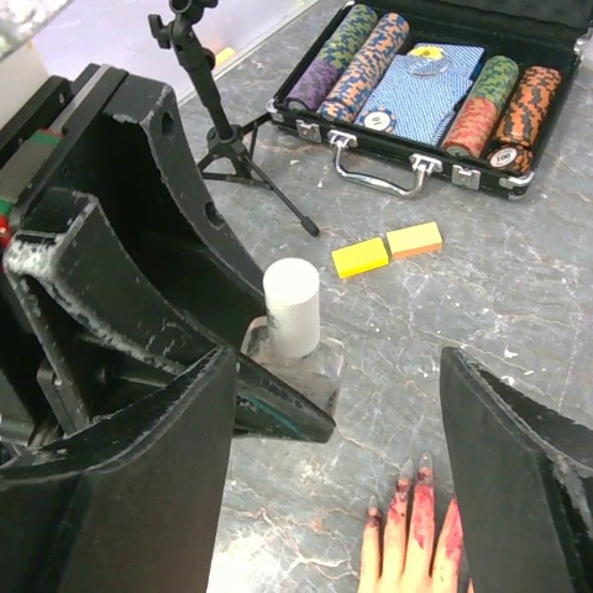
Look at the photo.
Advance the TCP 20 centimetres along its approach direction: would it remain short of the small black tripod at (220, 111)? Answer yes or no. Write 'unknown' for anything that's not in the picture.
yes
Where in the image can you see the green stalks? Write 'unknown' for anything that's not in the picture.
unknown
